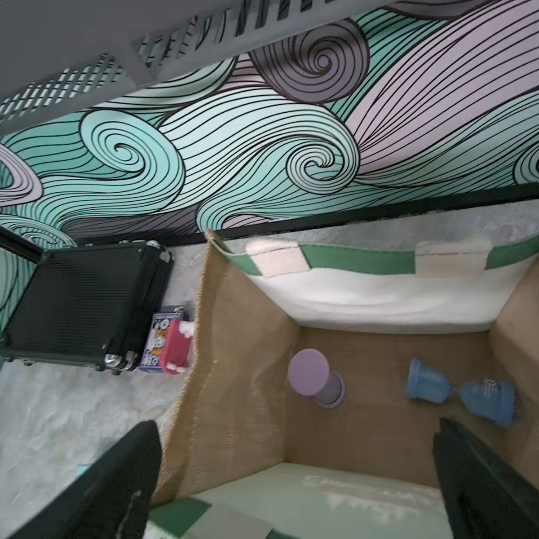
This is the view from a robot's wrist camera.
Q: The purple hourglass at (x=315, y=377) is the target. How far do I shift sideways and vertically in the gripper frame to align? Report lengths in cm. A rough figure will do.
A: 2 centimetres to the right / 14 centimetres down
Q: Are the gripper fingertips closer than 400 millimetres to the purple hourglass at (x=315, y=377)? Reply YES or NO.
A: YES
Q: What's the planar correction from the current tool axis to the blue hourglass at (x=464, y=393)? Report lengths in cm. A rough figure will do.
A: 18 centimetres to the right / 17 centimetres down
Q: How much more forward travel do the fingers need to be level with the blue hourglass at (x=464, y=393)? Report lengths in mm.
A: 170 millimetres
